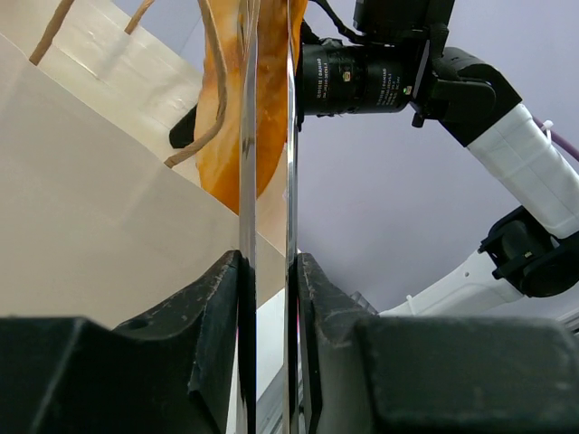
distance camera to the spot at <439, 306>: 48 centimetres
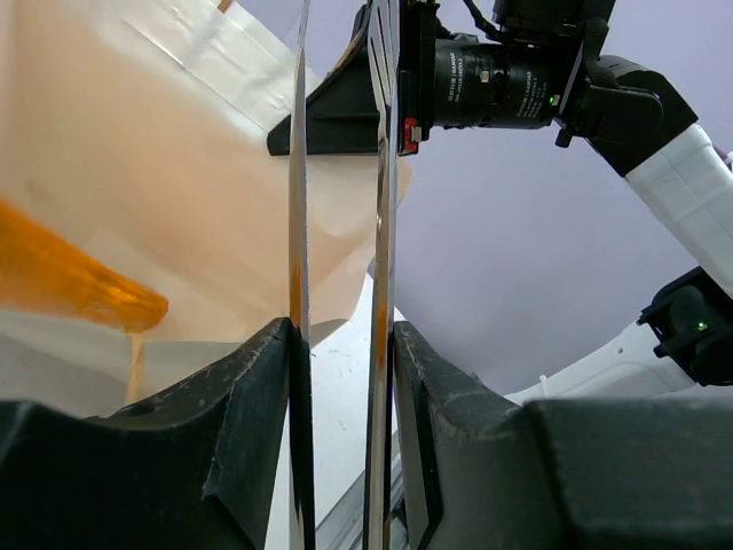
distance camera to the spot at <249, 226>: 30 centimetres
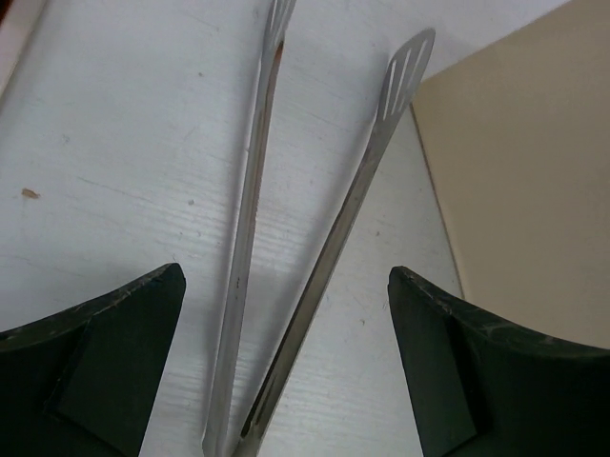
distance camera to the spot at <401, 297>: 13 centimetres
